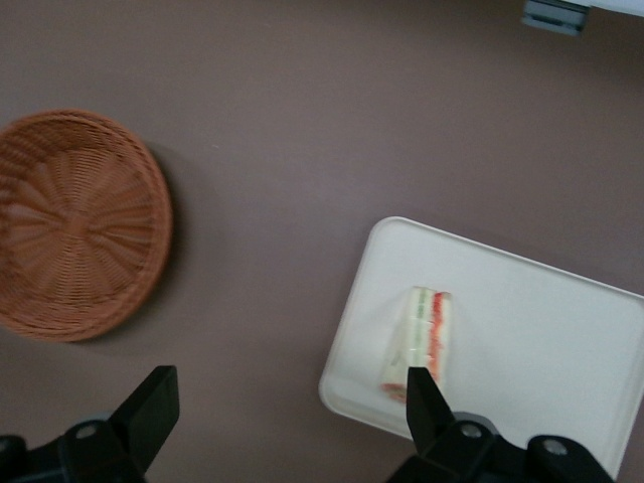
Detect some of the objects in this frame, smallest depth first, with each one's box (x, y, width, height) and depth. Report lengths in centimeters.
wrapped sandwich: [380, 287, 72, 116]; 47.5 cm
white plastic tray: [320, 217, 324, 259]; 49.0 cm
brown wicker basket: [0, 110, 172, 231]; 52.7 cm

